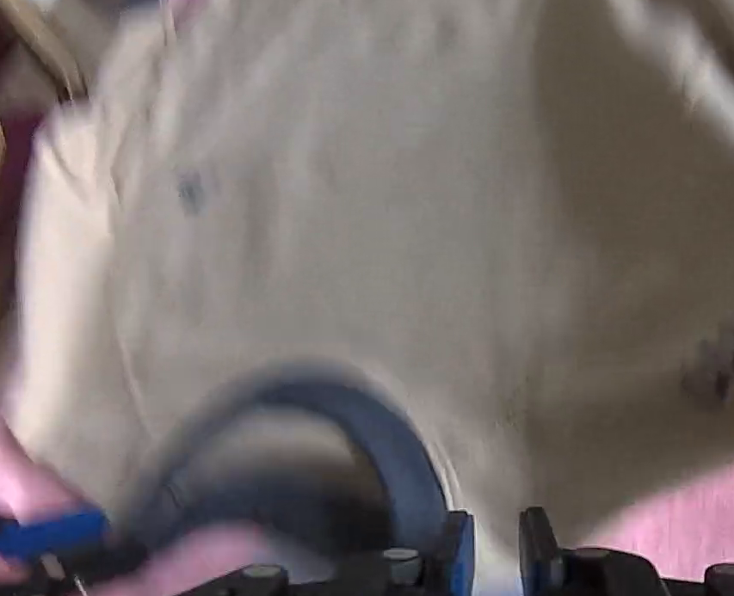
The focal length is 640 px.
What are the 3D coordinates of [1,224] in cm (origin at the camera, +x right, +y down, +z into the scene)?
(-30.9, -6.8, 47.3)

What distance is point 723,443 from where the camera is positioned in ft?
0.501

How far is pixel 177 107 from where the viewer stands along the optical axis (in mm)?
409

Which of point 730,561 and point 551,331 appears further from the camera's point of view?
point 551,331

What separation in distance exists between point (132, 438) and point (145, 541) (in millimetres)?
57

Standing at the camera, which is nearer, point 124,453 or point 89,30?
point 124,453

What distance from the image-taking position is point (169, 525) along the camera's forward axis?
23.5 cm

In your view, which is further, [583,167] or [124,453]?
[124,453]

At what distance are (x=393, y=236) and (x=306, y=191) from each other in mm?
62

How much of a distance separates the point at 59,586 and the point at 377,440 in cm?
12.6

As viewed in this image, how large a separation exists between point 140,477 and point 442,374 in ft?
0.484

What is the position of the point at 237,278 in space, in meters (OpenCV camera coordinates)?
(-0.059, -0.010, 0.289)

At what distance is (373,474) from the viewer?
19.7 cm

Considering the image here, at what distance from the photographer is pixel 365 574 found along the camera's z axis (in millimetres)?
87

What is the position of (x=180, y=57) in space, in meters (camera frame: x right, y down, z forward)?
(-0.150, -0.186, 0.460)

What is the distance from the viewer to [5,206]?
0.481 m

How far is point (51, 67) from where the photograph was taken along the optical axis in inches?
21.11

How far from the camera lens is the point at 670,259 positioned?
0.606ft

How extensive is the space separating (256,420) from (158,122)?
10.37 inches

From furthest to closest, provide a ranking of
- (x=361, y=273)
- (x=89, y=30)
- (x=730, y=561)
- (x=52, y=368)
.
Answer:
(x=89, y=30) > (x=52, y=368) > (x=361, y=273) > (x=730, y=561)

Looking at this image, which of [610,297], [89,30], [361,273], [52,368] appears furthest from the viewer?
[89,30]

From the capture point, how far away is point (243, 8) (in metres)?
0.444

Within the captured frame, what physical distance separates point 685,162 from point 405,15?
18.8cm
